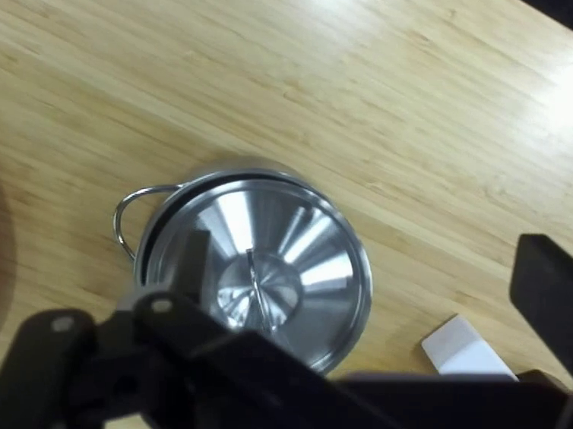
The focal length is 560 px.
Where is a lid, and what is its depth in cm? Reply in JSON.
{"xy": [288, 271], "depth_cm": 31.3}
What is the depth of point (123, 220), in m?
0.34
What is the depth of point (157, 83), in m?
0.32
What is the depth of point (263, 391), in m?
0.08
